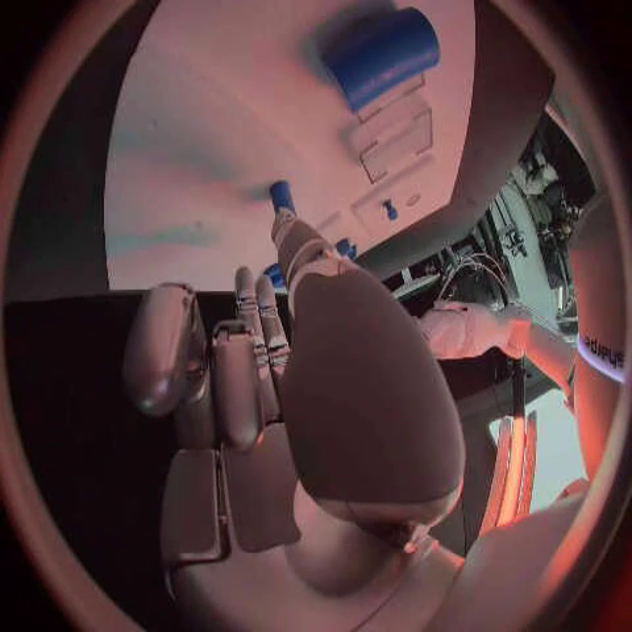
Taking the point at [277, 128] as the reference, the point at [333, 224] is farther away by 126 mm.
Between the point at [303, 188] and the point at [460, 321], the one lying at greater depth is the point at [460, 321].
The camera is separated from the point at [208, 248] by 167 mm.
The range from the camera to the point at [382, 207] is 210 mm.
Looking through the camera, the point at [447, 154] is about 143 mm away.
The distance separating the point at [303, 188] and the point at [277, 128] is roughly 62 mm.
